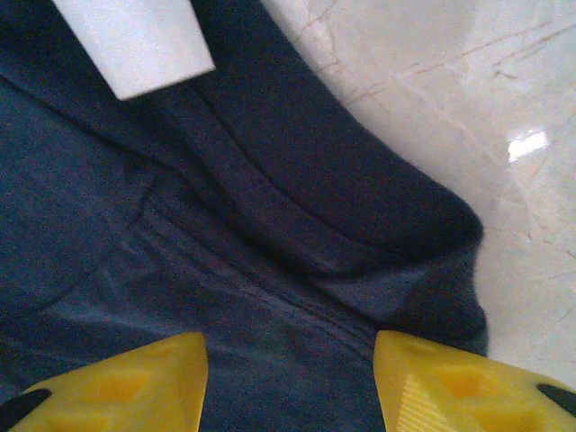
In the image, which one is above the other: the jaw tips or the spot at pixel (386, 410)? the jaw tips
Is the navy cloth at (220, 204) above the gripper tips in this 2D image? yes
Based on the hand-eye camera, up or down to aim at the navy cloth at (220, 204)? up
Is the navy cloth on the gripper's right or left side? left
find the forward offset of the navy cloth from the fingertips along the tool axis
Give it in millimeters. 8 mm
